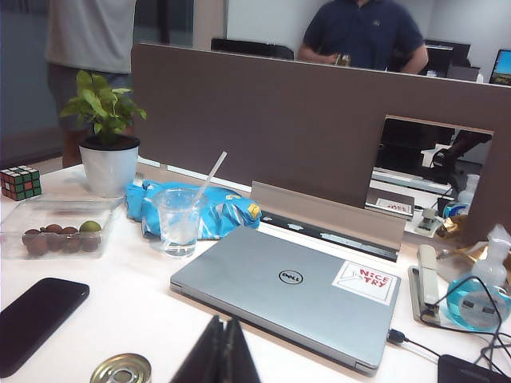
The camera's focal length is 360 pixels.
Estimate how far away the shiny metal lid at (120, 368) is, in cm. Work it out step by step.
True size ≈ 5.2 cm
Edge pixels: (96, 368), (151, 368)
Apparent size = 151 − 96 = 55 px
Distance = focal length × true size ÷ apparent size = 360 × 5.2 ÷ 55 = 34.0 cm
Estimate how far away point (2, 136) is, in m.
2.814
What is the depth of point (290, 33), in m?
3.415
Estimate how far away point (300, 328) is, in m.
0.493
